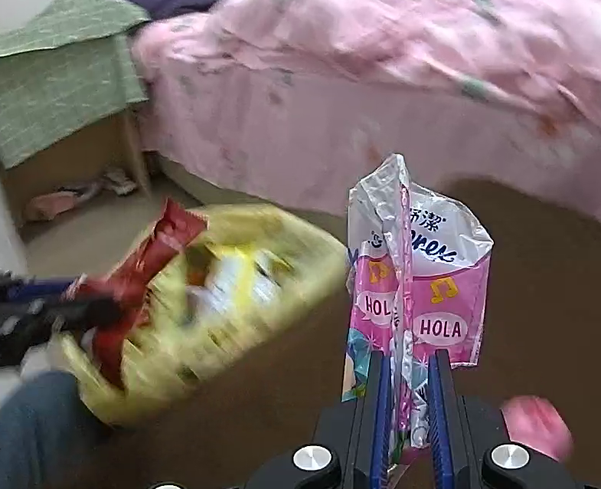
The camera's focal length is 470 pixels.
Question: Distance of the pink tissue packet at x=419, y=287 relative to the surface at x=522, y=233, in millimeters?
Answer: 319

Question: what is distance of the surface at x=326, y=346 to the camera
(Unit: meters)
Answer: 0.315

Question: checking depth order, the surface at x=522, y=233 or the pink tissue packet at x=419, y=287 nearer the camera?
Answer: pink tissue packet at x=419, y=287

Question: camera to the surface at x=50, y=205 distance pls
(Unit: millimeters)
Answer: 1849

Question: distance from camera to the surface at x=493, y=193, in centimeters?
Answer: 47.6

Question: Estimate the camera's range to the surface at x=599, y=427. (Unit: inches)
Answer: 9.2

